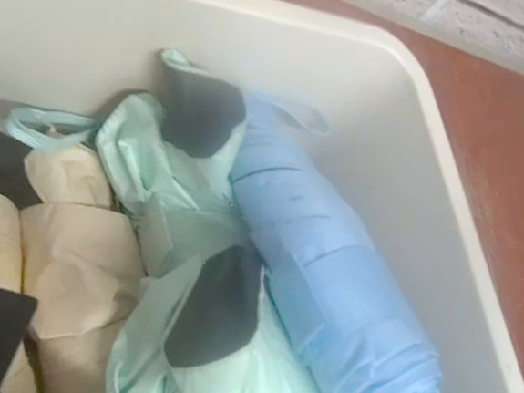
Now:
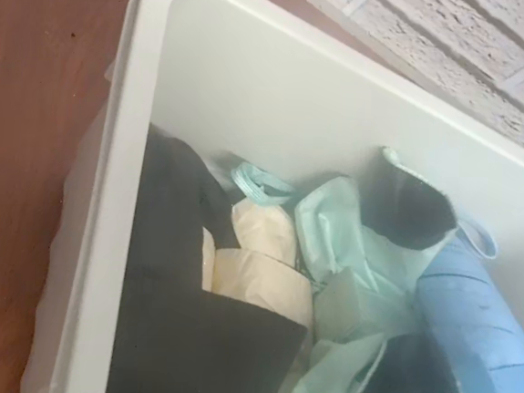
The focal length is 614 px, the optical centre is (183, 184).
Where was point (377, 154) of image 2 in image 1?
[157, 60]
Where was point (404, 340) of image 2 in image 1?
[221, 257]
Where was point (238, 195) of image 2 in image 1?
[22, 146]
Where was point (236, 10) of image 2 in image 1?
out of view
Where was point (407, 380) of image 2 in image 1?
[215, 303]
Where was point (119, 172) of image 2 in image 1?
out of view
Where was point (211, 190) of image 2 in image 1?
out of view
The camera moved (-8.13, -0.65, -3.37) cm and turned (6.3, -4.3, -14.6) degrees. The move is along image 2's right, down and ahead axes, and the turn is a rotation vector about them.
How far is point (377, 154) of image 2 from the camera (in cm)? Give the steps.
Match in image 1: (157, 60)
Lens distortion: small, but non-square pixels can throw off triangulation
Depth by eye ≈ 32.5 cm
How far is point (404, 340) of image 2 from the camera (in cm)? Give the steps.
Match in image 1: (221, 257)
Lens distortion: small, but non-square pixels can throw off triangulation
Depth by eye ≈ 29.5 cm
